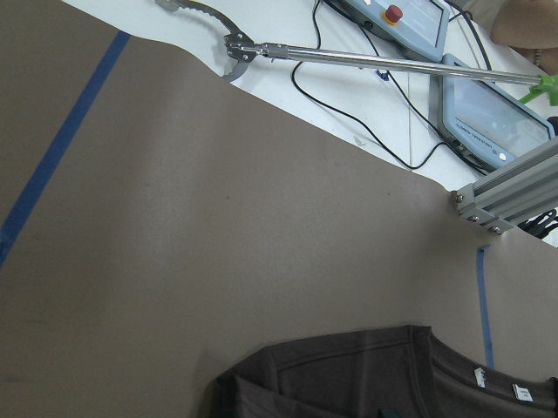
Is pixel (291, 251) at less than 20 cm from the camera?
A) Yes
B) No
B
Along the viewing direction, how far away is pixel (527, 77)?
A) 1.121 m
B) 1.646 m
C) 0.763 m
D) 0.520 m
C
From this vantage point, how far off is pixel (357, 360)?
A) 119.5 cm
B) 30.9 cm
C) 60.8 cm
B
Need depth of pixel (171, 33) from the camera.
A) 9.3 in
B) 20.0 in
B
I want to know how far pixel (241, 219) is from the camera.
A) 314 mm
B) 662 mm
A
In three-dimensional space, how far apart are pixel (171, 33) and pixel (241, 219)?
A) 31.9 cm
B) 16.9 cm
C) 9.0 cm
A
